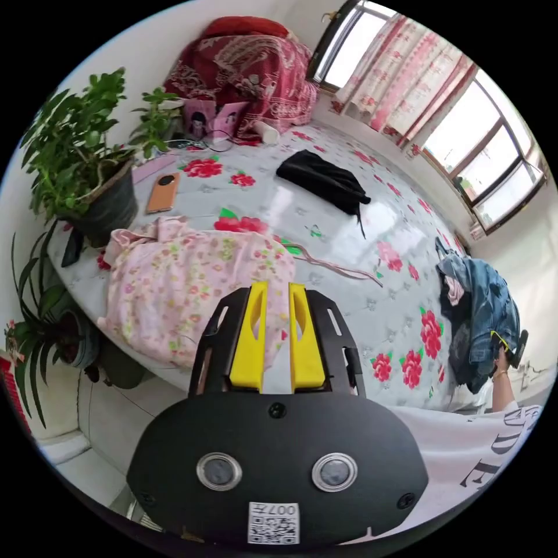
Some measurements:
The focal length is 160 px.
Report the depth value at the surface at (385, 290). Answer in cm.
=> Roughly 54.5 centimetres
Please compare the surface at (213, 186) and the surface at (235, 419) and say which is nearer to the camera.
=> The surface at (235, 419)
Depth of the surface at (293, 176) from the viewer? Answer in cm.
=> Roughly 61.1 centimetres
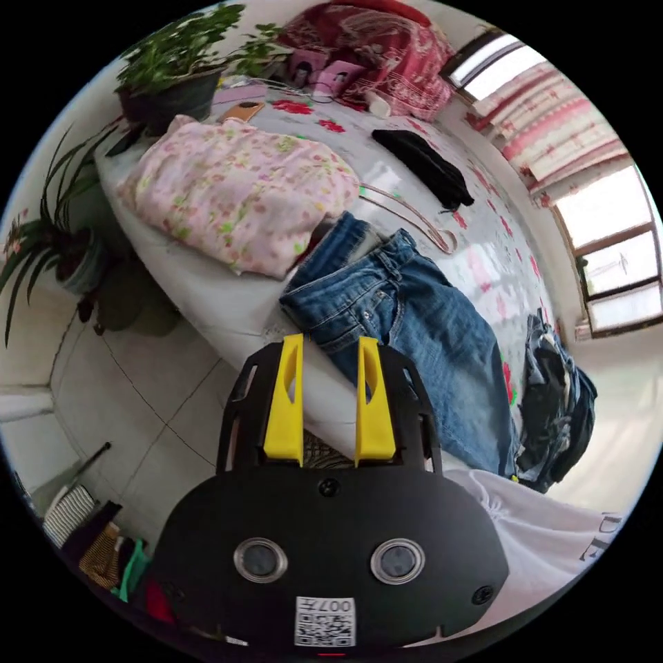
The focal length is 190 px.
Report the depth value at the surface at (341, 295). Answer in cm.
=> Roughly 26.0 centimetres
Please compare the surface at (322, 280) and the surface at (181, 358) and say which is nearer to the camera.
=> The surface at (322, 280)
Depth of the surface at (414, 256) from the viewer? Answer in cm.
=> Roughly 33.5 centimetres
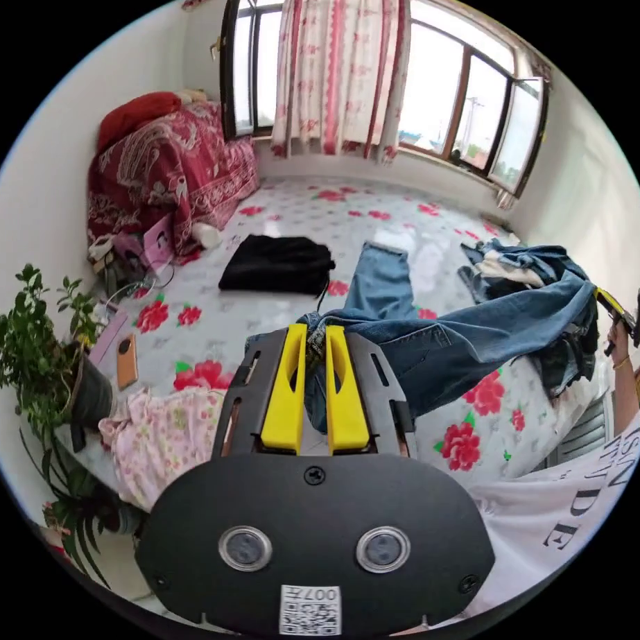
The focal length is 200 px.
Report the depth value at the surface at (439, 297). Answer in cm.
=> Roughly 73.1 centimetres
Please compare the surface at (457, 457) and the surface at (209, 182) and say which is nearer to the camera.
=> The surface at (457, 457)
Depth of the surface at (245, 217) from the viewer? Answer in cm.
=> Roughly 106.9 centimetres
